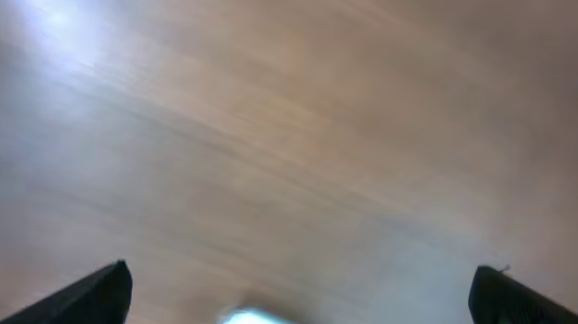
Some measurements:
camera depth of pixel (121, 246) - 24.5 cm
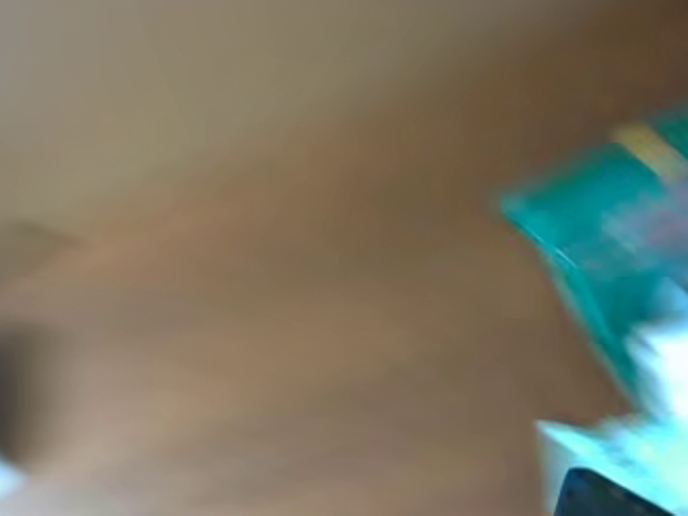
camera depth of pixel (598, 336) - 44.0 cm
